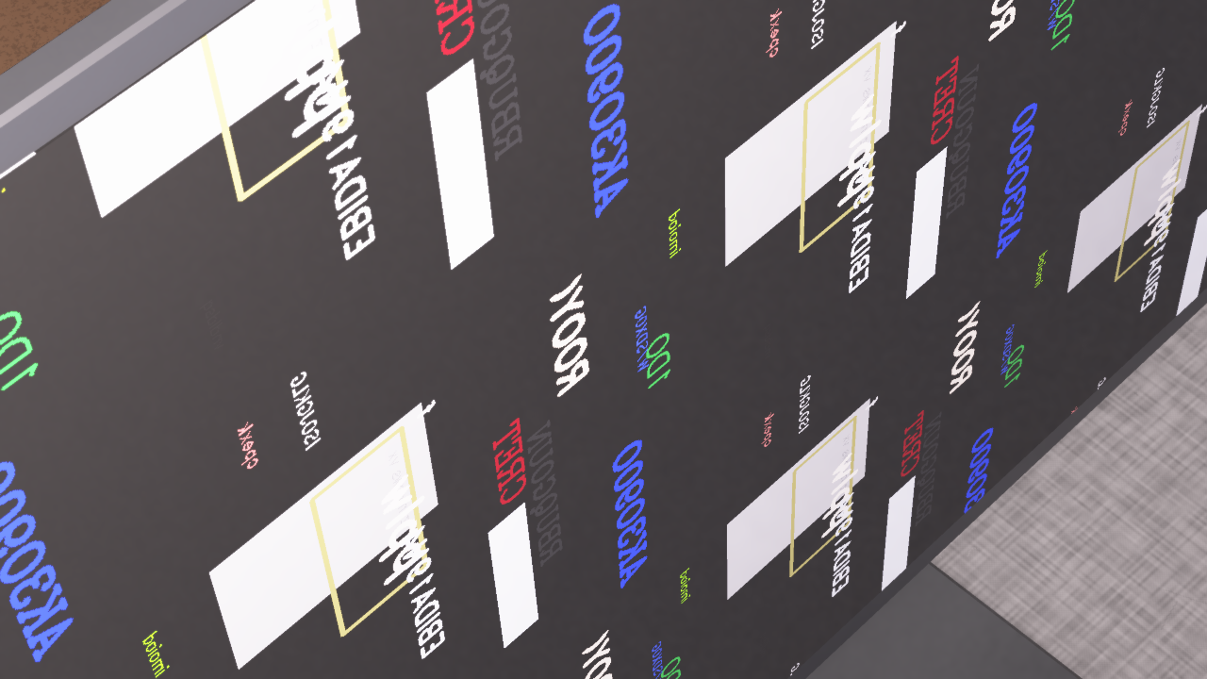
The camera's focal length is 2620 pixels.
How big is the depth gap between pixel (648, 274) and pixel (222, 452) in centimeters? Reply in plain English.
Subtracting the depth of pixel (222, 452) from that of pixel (648, 274) gives 7.7 cm.
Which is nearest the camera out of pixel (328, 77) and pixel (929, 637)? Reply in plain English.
For pixel (328, 77) versus pixel (929, 637), closer to the camera is pixel (328, 77).
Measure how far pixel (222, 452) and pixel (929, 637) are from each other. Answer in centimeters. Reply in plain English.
Pixel (929, 637) lies at a distance from pixel (222, 452) of about 40.8 cm.
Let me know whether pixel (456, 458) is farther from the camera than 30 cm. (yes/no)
yes
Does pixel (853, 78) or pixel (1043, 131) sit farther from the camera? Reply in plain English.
In terms of distance to the camera, between pixel (853, 78) and pixel (1043, 131) the larger belongs to pixel (1043, 131).
